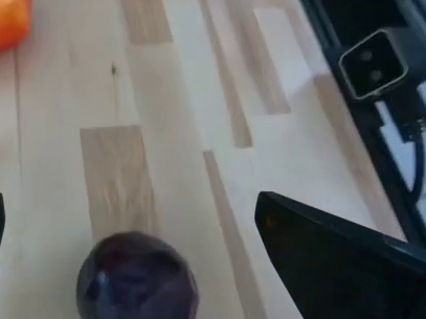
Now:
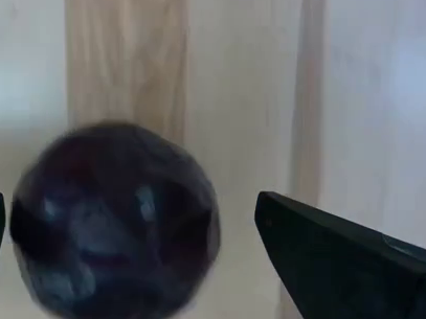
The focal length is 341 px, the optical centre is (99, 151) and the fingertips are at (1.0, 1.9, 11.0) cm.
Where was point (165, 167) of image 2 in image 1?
[163, 247]
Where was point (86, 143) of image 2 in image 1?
[115, 237]
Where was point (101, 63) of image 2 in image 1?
[108, 206]
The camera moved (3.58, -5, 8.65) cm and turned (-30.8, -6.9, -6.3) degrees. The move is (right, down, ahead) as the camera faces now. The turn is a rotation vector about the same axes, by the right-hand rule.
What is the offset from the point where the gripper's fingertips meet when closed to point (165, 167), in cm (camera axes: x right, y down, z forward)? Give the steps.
Match in image 1: (163, 247)
Lens distortion: small
Corrected for the turn = (163, 247) rotated by (30.8, 6.9, 6.3) degrees = (206, 68)
Disparity in y = 68 - 167 = -99 px
Pixels from centre = 68 - 151 = -83 px
Depth = (focal length · move down - pixels from centre · move ahead) / disparity = (341 · (-5) - (-83) · 8.65) / (-99) = (-1705 - (-717.95)) / (-99) = -987.05 / (-99) = 10.0 cm
Right of the camera = (x - centre x) · depth / focal length = (165 - 99) · 10.0 / 341 = 1.9 cm
Down from the camera = (y - centre y) · depth / focal length = (167 - 151) · 10.0 / 341 = 0.5 cm
From the fingertips = (right, down, depth) - fingertips = (1.9, 0.5, 10.0) - (1.0, 1.9, 11.0) = (0.9, -1.4, -1.0) cm
If I closed now, would that point be between the fingertips? maybe
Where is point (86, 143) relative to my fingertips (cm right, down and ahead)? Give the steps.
Match in image 1: (115, 237)
Lens distortion: small
Corrected for the turn = (115, 237) rotated by (30.8, 6.9, 6.3) degrees = (159, 53)
Disparity in y = 53 - 143 = -90 px
Pixels from centre = 53 - 151 = -98 px
Depth = (focal length · move down - pixels from centre · move ahead) / disparity = (341 · (-5) - (-98) · 8.65) / (-90) = (-1705 - (-847.7)) / (-90) = -857.3 / (-90) = 9.5 cm
Right of the camera = (x - centre x) · depth / focal length = (86 - 99) · 9.5 / 341 = -0.4 cm
Down from the camera = (y - centre y) · depth / focal length = (143 - 151) · 9.5 / 341 = -0.2 cm
From the fingertips = (right, down, depth) - fingertips = (-0.4, -0.2, 9.5) - (1.0, 1.9, 11.0) = (-1.4, -2.1, -1.5) cm
If I closed now, would that point be between the fingertips? no
